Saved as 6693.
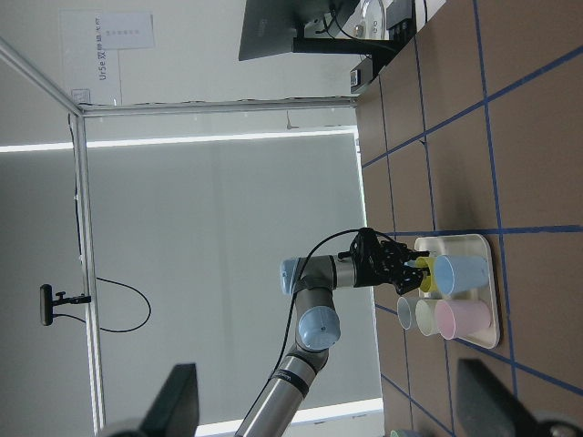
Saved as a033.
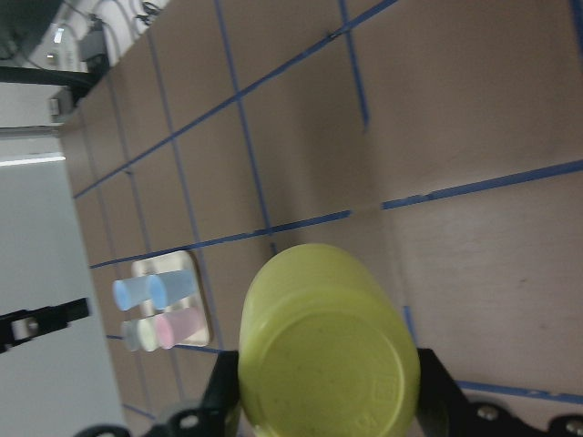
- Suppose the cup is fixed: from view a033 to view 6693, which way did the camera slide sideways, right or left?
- Left
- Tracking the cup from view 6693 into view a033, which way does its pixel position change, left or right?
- Left
